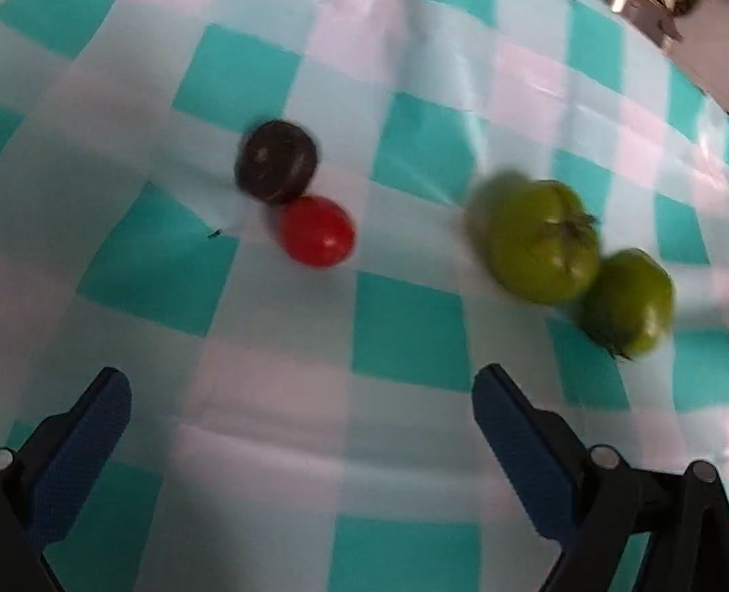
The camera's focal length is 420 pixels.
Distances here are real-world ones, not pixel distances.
distance the point at (191, 67) to the point at (635, 134)	0.297 meters
farther item, the point at (467, 384) vs the point at (648, 371)	the point at (648, 371)
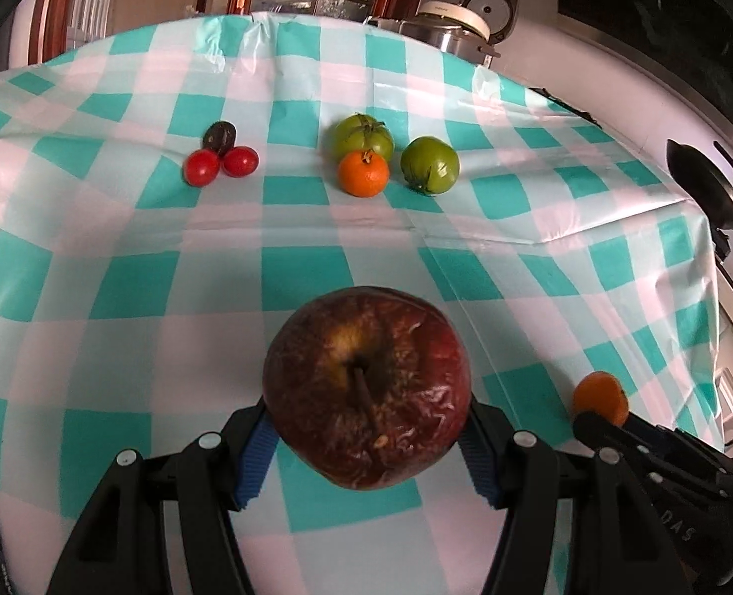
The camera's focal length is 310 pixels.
distance the point at (357, 299) to the point at (346, 283)	0.105 meters
farther item, the point at (175, 242) vs the point at (397, 216)	the point at (397, 216)
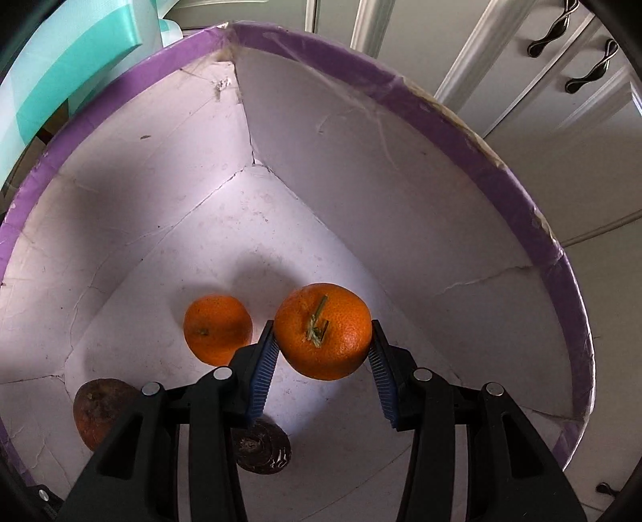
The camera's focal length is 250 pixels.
distance the point at (470, 178) to the point at (434, 154)	0.014 meters
farther item, the point at (470, 178) vs the point at (222, 172)	the point at (222, 172)
